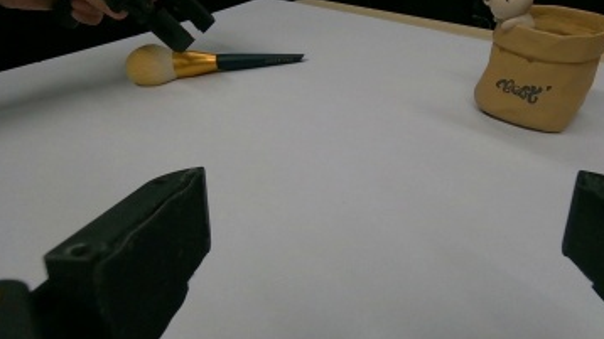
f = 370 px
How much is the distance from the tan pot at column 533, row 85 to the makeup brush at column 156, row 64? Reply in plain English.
Straight-line distance, the tan pot at column 533, row 85 to the makeup brush at column 156, row 64: 36.5 cm.
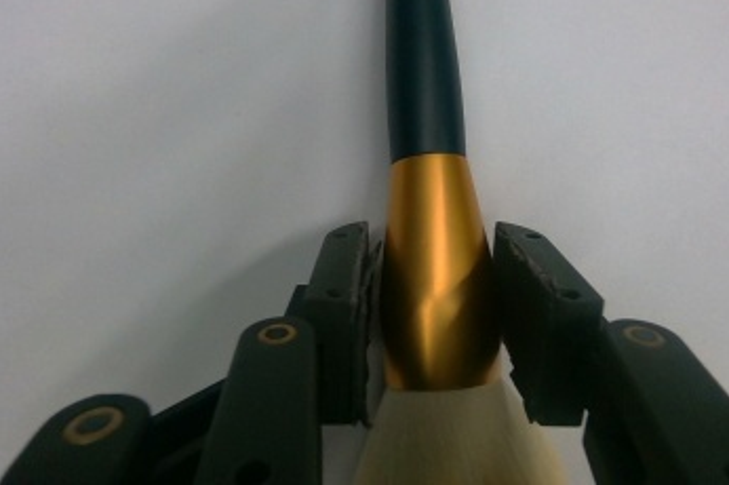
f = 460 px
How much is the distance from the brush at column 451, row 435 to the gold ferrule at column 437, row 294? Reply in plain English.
Straight-line distance, the brush at column 451, row 435 to the gold ferrule at column 437, row 294: 2.3 cm.
